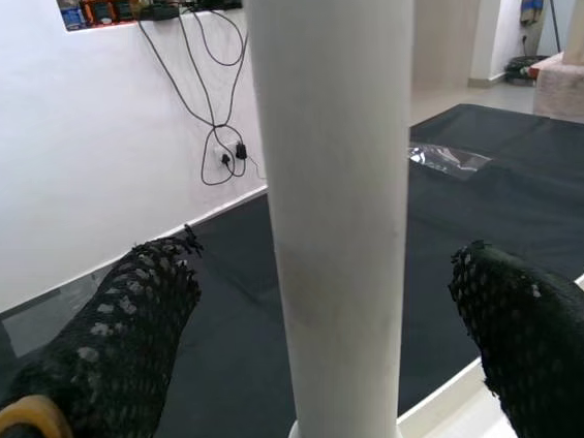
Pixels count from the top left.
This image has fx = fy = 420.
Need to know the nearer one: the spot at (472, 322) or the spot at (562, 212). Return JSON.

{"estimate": "spot at (472, 322)"}

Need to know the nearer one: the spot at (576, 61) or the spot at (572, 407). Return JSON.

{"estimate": "spot at (572, 407)"}

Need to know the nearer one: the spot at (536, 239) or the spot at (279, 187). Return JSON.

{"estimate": "spot at (279, 187)"}

